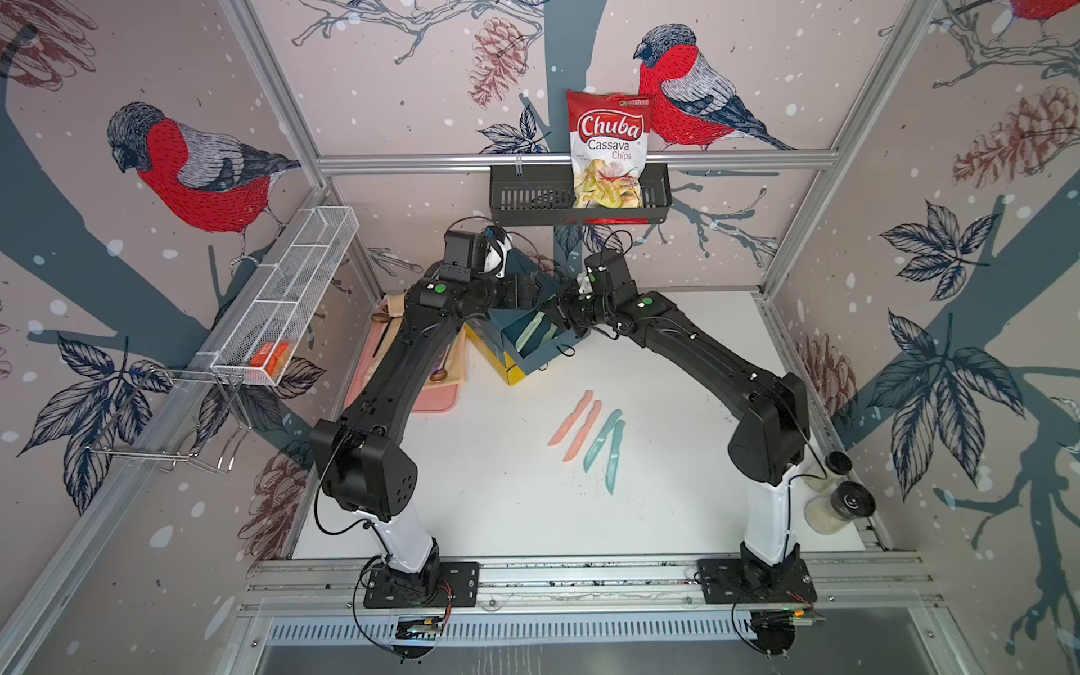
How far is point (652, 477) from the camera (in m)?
0.88
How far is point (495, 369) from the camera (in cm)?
105.1
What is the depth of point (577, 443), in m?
0.92
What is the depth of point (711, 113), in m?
0.90
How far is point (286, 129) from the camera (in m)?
0.86
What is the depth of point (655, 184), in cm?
95.3
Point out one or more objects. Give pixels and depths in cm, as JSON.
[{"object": "orange item in shelf", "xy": [275, 364], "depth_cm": 66.8}, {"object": "Chuba cassava chips bag", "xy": [609, 132], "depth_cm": 83.3}]
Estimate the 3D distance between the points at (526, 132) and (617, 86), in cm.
22.1
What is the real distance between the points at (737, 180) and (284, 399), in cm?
118.0
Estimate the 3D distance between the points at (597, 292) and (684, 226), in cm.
57.7
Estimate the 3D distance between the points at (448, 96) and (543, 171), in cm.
25.2
